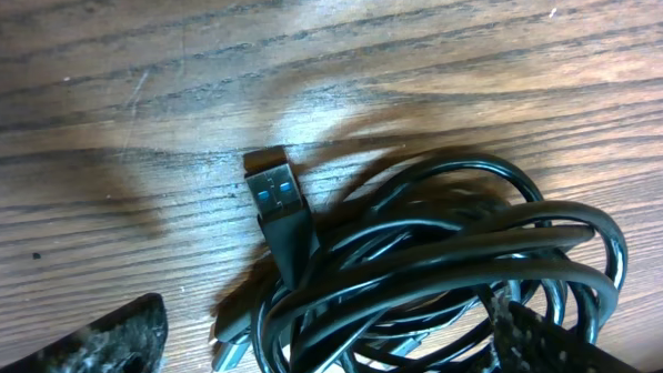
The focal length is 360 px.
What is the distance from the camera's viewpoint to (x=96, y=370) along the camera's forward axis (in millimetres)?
69

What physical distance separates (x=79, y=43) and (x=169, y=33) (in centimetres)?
1.7

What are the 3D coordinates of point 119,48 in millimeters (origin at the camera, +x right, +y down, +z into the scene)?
(-42, -27, 71)

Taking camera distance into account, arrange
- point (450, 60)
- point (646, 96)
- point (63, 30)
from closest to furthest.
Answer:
point (63, 30) < point (450, 60) < point (646, 96)

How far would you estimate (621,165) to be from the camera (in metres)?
0.13

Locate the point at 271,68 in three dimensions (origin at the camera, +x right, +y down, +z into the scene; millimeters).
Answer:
(-13, -26, 80)

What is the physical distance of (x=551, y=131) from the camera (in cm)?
11.2

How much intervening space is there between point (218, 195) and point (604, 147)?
0.424 feet

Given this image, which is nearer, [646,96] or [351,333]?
[351,333]

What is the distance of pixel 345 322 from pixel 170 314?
86 millimetres

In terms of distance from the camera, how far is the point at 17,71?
0.07 m

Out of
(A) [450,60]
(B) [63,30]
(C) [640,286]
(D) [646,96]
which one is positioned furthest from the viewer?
(C) [640,286]

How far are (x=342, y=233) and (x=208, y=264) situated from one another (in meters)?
0.05

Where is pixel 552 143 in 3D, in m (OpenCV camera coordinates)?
(0.072, -0.014, 0.116)

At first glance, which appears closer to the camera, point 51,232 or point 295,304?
point 295,304

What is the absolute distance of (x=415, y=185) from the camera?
0.11 metres

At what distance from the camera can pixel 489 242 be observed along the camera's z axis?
0.234ft

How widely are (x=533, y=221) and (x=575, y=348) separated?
2.8 centimetres

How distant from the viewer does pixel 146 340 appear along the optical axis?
0.09 meters

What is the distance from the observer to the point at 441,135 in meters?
0.10

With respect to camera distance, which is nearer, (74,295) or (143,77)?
(143,77)

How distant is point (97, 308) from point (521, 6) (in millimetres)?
150

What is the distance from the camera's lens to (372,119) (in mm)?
95
